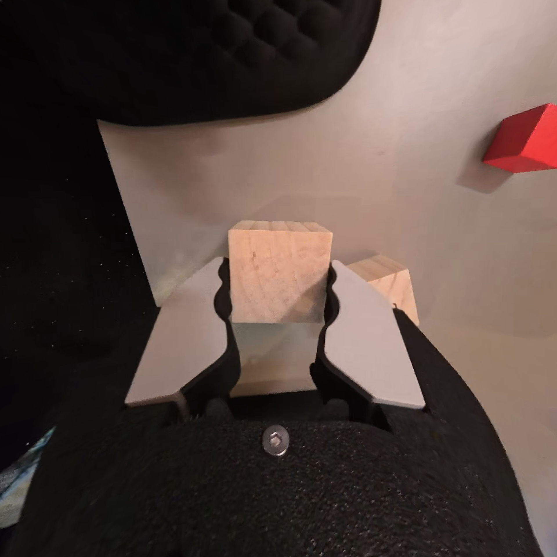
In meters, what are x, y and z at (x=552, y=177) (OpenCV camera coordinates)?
(0.180, -0.066, 0.153)

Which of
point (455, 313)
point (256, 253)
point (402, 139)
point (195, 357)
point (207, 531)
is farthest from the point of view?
point (455, 313)

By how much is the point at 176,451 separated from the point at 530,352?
0.915 feet

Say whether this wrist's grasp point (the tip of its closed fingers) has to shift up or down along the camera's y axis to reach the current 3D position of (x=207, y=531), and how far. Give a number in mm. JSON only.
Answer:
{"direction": "down", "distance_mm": 51}

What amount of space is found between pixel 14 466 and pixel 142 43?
33.0cm

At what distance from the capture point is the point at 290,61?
11.7 centimetres

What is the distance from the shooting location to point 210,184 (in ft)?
0.498

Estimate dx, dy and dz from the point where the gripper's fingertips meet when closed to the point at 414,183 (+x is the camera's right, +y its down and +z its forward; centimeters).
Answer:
(8.9, -5.3, 1.0)

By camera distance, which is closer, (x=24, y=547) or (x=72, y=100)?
(x=24, y=547)

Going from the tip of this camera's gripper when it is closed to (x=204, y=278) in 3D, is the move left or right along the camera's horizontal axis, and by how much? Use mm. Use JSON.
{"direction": "left", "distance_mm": 34}

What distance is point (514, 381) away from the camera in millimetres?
207

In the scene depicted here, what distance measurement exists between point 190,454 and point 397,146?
17.9cm

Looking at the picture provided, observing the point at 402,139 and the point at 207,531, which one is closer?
the point at 207,531

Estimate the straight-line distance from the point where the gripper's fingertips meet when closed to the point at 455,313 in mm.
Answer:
150

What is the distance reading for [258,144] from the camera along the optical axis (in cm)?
14.5

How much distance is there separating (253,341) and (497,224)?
196 mm

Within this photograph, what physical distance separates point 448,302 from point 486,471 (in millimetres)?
162

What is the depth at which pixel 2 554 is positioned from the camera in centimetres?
18.5

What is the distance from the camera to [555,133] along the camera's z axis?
122 mm

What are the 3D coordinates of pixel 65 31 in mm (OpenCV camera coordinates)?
(-101, -118, 111)

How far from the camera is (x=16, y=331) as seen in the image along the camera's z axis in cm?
17.1

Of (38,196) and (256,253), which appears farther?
(38,196)

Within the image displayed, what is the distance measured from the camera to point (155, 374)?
66mm

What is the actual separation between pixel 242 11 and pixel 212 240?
0.117 meters

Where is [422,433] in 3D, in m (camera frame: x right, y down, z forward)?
(0.033, 0.036, 0.054)

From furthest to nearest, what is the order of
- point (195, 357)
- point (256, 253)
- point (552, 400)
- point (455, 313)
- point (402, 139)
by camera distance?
1. point (552, 400)
2. point (455, 313)
3. point (402, 139)
4. point (256, 253)
5. point (195, 357)

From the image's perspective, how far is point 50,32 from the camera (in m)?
0.111
